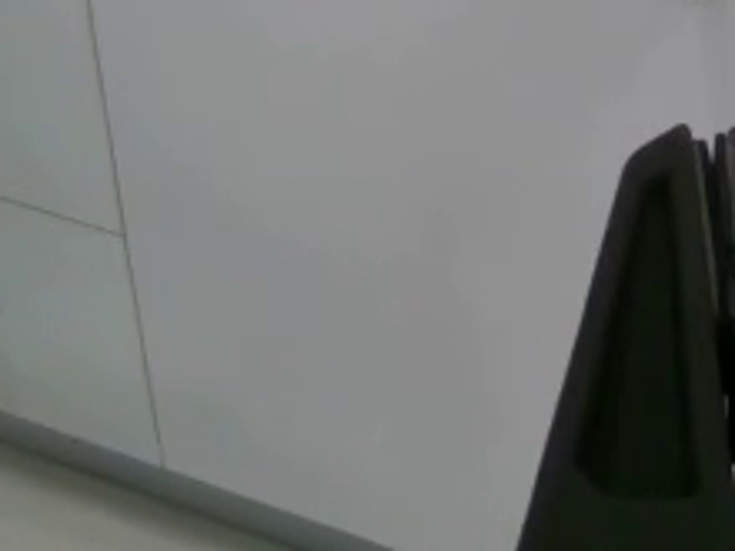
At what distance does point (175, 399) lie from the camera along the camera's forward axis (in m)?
0.887

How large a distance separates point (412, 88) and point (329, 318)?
0.664 feet

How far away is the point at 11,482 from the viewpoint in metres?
0.978

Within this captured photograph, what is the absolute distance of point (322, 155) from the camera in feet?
2.216

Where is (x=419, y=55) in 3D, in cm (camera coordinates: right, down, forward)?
(2.8, -12.0, 60.0)

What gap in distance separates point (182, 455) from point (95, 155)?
277mm

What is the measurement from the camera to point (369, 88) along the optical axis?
628 mm

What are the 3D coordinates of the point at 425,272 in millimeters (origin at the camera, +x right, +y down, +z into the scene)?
(37, -2, 692)

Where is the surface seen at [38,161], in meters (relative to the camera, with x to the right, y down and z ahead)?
(-0.216, -0.078, 0.800)

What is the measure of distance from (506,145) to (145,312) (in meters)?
0.341

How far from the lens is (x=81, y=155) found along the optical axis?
30.50 inches

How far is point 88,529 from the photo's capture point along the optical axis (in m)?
0.938

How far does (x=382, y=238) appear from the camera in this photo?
0.693 m

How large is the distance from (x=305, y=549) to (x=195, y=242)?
0.275 m

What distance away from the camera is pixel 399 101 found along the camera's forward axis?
24.58 inches

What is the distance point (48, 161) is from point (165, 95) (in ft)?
0.430

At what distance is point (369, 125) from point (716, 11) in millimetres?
223

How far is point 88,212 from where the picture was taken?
80.8 centimetres
